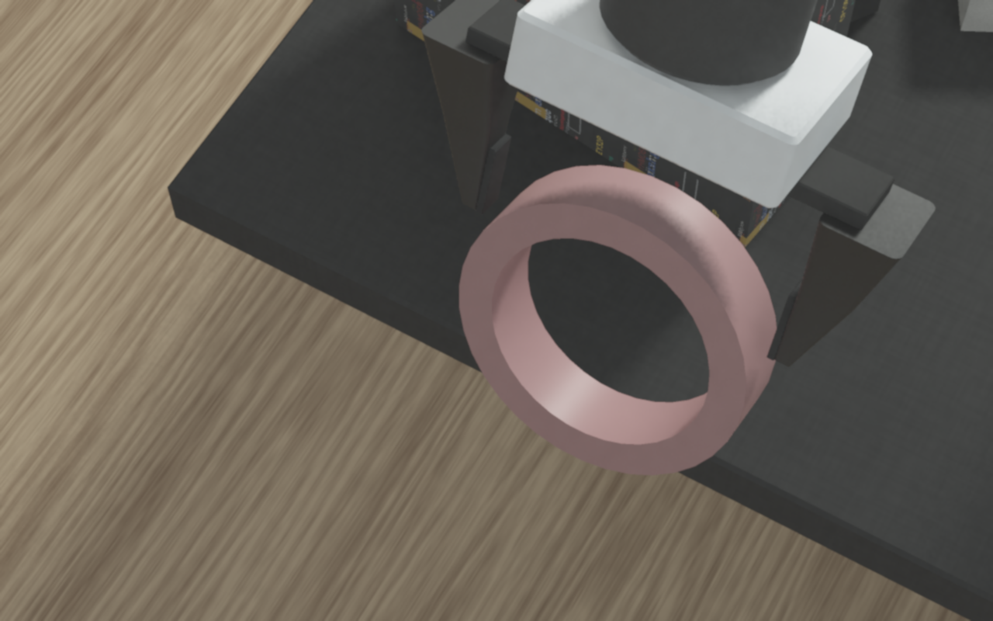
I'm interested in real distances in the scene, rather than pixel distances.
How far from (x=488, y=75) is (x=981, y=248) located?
385mm

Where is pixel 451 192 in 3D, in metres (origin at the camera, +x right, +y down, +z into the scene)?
(-0.020, -0.054, 0.919)

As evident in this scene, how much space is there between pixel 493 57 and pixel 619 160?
33.7 centimetres

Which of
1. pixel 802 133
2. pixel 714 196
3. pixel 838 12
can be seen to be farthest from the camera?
pixel 714 196

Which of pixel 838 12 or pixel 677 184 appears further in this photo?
pixel 677 184

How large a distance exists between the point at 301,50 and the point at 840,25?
0.886 feet

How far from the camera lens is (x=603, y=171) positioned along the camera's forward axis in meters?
0.616

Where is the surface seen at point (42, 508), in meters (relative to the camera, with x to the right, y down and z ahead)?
(-0.366, 0.159, 1.625)

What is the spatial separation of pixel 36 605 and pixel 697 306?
1.097 metres

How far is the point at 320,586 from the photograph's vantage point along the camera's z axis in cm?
159.0

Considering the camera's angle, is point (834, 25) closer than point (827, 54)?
No

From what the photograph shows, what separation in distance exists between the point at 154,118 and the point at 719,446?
1266mm

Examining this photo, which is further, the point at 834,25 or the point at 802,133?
the point at 834,25

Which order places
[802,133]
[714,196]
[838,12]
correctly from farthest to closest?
[714,196] > [838,12] > [802,133]

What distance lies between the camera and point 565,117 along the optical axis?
0.924 metres

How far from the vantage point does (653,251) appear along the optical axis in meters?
0.596

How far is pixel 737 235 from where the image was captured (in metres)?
0.899

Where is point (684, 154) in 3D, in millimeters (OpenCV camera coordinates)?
(51, -43, 549)

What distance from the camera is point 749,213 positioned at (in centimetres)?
87.8

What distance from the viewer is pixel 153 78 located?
1835 mm

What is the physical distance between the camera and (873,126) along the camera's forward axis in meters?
0.935

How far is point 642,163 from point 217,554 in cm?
79.7

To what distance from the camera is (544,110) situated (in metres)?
0.932
